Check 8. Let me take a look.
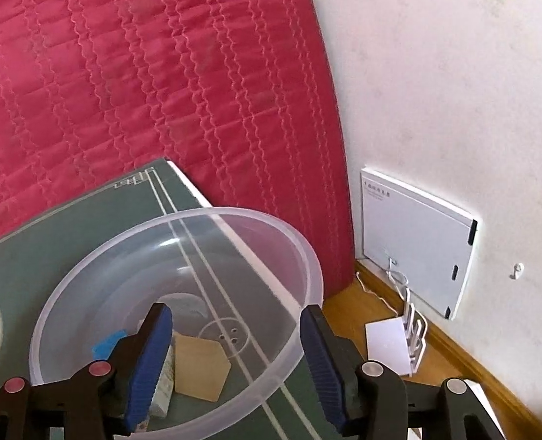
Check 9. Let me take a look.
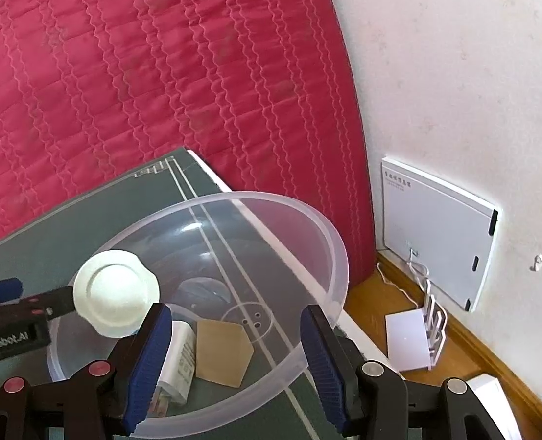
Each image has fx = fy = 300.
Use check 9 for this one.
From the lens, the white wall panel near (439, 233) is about 72.5 cm away.
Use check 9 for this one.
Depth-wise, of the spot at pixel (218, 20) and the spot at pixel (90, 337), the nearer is the spot at pixel (90, 337).
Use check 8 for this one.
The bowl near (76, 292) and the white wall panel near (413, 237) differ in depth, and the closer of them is the bowl.
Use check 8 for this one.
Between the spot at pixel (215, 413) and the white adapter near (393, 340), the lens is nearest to the spot at pixel (215, 413).
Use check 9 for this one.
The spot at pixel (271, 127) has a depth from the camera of 71.5 cm.
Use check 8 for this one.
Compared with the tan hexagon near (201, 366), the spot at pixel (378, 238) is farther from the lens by 77.1 cm.
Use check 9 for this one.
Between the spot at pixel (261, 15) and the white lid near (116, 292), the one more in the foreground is the white lid near (116, 292).
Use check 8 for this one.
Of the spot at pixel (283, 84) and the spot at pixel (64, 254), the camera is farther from the spot at pixel (283, 84).
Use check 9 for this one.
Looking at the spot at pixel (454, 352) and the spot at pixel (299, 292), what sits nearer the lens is the spot at pixel (299, 292).
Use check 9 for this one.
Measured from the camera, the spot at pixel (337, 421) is 6.6 cm away.
